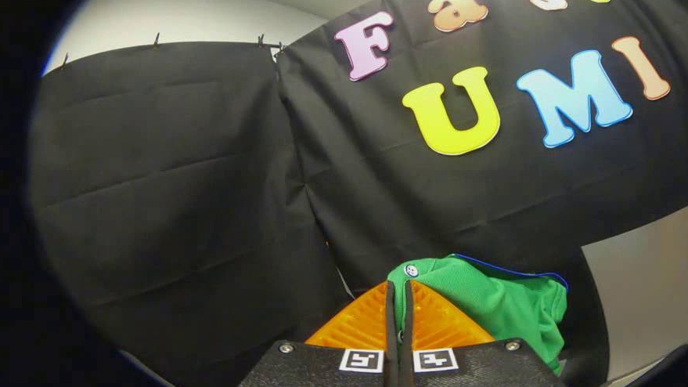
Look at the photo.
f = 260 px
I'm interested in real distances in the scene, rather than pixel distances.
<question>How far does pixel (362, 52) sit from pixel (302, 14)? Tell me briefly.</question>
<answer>It's about 162.7 cm.</answer>
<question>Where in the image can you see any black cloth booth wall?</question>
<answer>(210, 179)</answer>
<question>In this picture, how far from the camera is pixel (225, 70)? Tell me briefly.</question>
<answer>Pixel (225, 70) sits about 93.4 cm away.</answer>
